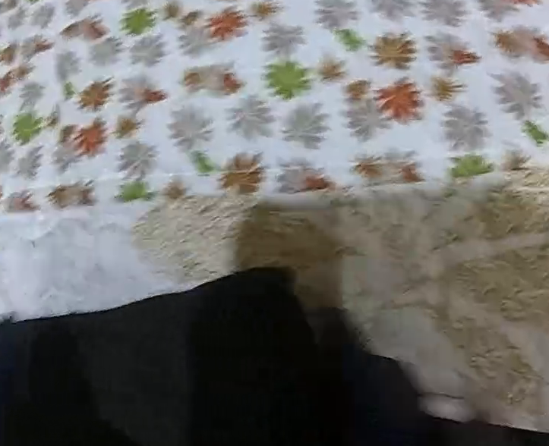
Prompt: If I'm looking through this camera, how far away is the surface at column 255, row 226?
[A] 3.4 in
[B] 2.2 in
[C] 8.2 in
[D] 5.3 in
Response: D

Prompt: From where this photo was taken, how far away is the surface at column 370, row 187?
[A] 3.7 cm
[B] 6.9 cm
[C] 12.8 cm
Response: C

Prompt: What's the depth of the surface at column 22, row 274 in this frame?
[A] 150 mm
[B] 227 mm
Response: A

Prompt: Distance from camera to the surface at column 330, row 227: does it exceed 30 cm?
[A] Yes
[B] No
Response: B

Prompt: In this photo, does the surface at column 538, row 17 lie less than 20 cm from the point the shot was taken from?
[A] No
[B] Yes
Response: B

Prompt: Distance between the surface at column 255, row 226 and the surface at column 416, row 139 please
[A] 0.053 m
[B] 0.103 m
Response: A

